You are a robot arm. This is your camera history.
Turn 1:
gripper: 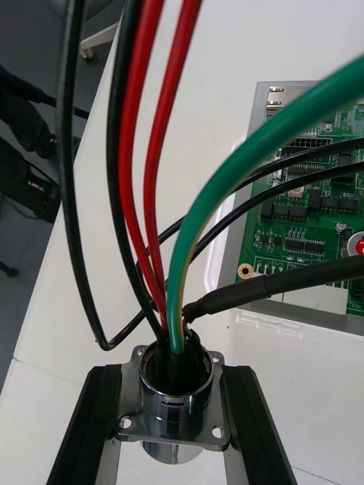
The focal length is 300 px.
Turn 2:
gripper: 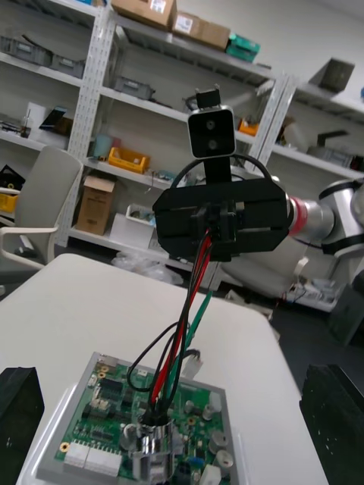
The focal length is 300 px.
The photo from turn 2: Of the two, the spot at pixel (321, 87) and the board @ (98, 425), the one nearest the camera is the board @ (98, 425).
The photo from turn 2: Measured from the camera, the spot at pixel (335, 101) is 2490mm away.
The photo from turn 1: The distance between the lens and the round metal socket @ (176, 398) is 88mm.
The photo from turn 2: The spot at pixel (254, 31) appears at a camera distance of 2698mm.
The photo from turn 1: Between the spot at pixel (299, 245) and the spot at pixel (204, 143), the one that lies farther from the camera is the spot at pixel (204, 143).
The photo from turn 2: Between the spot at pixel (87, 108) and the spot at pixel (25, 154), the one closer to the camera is the spot at pixel (87, 108).
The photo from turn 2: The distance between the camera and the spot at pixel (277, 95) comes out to 2473mm.
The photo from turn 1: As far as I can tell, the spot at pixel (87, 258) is 376mm from the camera.
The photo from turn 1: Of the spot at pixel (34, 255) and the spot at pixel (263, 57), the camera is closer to the spot at pixel (263, 57).
